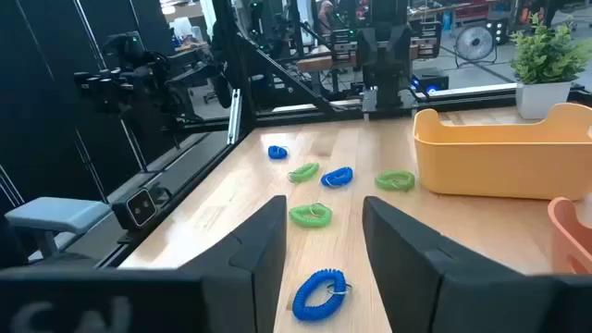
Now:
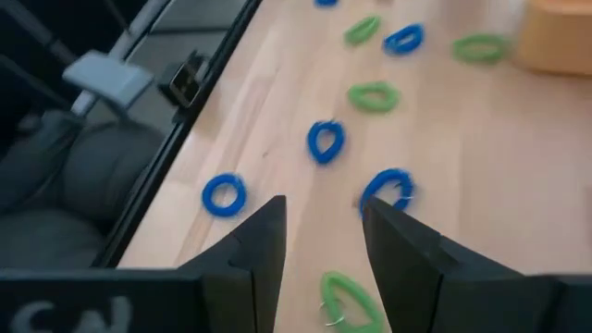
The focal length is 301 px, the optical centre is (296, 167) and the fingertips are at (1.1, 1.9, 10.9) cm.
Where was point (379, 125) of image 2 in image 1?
[315, 237]
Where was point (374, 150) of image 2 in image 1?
[310, 256]
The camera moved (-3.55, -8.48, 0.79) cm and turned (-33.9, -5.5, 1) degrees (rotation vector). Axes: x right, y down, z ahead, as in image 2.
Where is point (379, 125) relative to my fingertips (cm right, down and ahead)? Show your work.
In image 1: (315, 237)
Lens distortion: small
Without the rotation = (315, 237) rotated by (33.9, 5.5, -1) degrees = (346, 52)
Parallax in y = 52 - 125 = -73 px
Pixels from centre = 52 - 167 = -115 px
Depth = (focal length * move down - pixels from centre * move ahead) / parallax = (301 * (-8.48) - (-115) * 0.79) / (-73) = (-2552.48 - (-90.85)) / (-73) = -2461.63 / (-73) = 33.7 cm
Right of the camera = (x - centre x) * depth / focal length = (379 - 296) * 33.7 / 301 = 9.3 cm
Down from the camera = (y - centre y) * depth / focal length = (125 - 167) * 33.7 / 301 = -4.7 cm
Offset = (right, down, depth) - fingertips = (9.3, -4.7, 33.7) - (1.1, 1.9, 10.9) = (8.2, -6.6, 22.8) cm
Between the fingers? no
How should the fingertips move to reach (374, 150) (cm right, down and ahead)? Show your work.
In image 1: (310, 256)
Lens distortion: small
Without the rotation = (310, 256) rotated by (33.9, 5.5, -1) degrees = (340, 72)
Parallax in y = 72 - 150 = -78 px
Pixels from centre = 72 - 167 = -95 px
Depth = (focal length * move down - pixels from centre * move ahead) / parallax = (301 * (-8.48) - (-95) * 0.79) / (-78) = (-2552.48 - (-75.05)) / (-78) = -2477.43 / (-78) = 31.8 cm
Right of the camera = (x - centre x) * depth / focal length = (374 - 296) * 31.8 / 301 = 8.2 cm
Down from the camera = (y - centre y) * depth / focal length = (150 - 167) * 31.8 / 301 = -1.8 cm
Offset = (right, down, depth) - fingertips = (8.2, -1.8, 31.8) - (1.1, 1.9, 10.9) = (7.1, -3.7, 20.9) cm
Between the fingers? no
